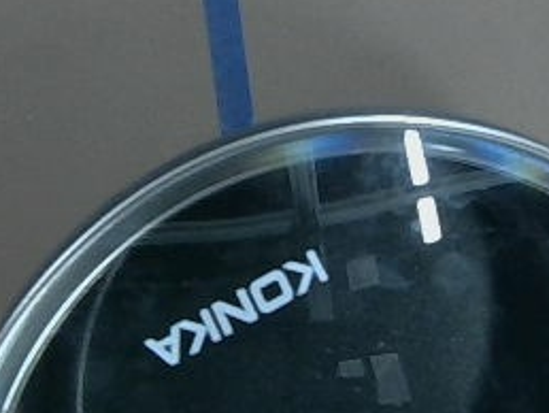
* **distance from camera to the spot at pixel x=28, y=303:** 0.211 meters
* **farther from lens, the spot at pixel x=37, y=62 or the spot at pixel x=239, y=184:** the spot at pixel x=37, y=62
* **camera distance difference the spot at pixel x=24, y=90 vs the spot at pixel x=20, y=305:** 0.073 meters
* **Euclidean distance the spot at pixel x=30, y=222 to the spot at pixel x=20, y=305:** 0.081 meters
* **the spot at pixel x=60, y=28 distance from viewpoint:** 0.282 meters
* **depth at the spot at pixel x=30, y=222:** 0.289 meters
